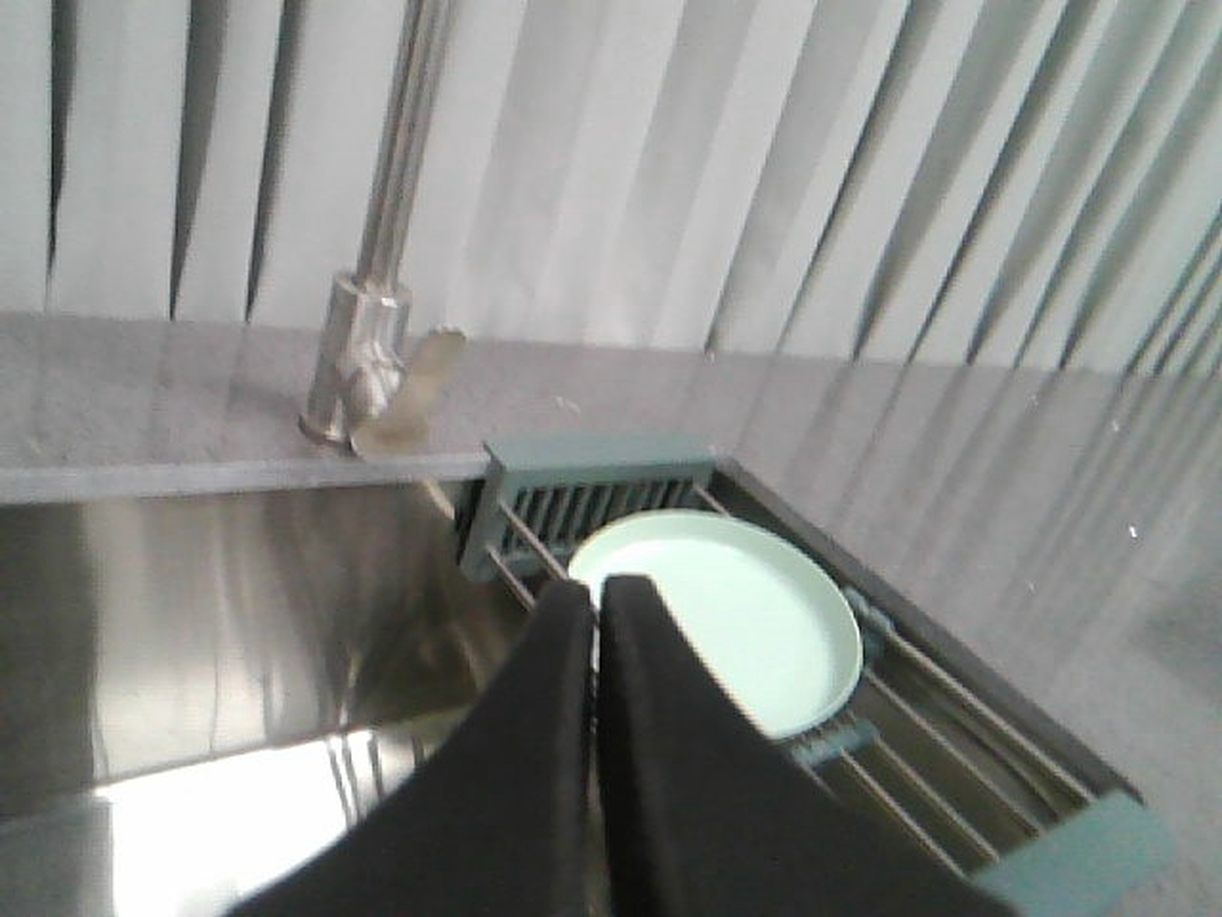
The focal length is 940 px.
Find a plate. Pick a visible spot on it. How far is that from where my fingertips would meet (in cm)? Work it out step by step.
Where the fingertips would meet: at (591, 648), depth ≈ 12.0 cm
Plate: at (757, 610), depth ≈ 61.6 cm
Forward = object depth - fingertip depth = 61.6 - 12.0 = 49.6 cm
Right of the fingertips ≈ 10.9 cm
Down from the fingertips ≈ 9.9 cm
Straight-line distance = √(forward² + right² + down²) = √(49.6² + 10.9² + 9.9²) = 51.7 cm
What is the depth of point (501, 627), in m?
0.644
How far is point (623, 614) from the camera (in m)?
0.104
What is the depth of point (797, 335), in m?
0.986
